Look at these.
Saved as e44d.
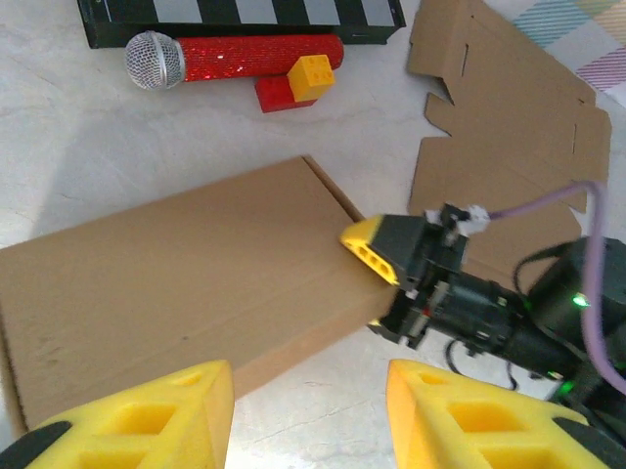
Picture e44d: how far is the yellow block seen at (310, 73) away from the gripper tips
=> 35.4 centimeters
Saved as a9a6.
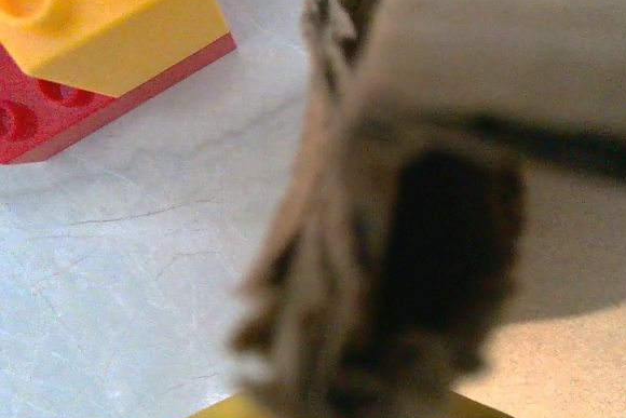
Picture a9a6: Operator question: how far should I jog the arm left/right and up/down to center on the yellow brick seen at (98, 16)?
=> left by 3.7 centimeters, up by 7.2 centimeters
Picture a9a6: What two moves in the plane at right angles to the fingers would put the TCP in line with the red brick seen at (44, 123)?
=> left by 7.1 centimeters, up by 5.0 centimeters
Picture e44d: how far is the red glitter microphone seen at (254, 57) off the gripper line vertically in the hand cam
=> up by 6.5 centimeters
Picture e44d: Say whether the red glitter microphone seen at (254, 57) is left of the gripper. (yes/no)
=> yes
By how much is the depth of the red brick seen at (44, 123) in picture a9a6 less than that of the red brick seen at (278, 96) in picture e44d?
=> 31.1 centimeters
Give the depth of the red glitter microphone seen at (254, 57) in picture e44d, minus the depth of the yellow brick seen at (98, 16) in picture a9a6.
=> 32.1 centimeters
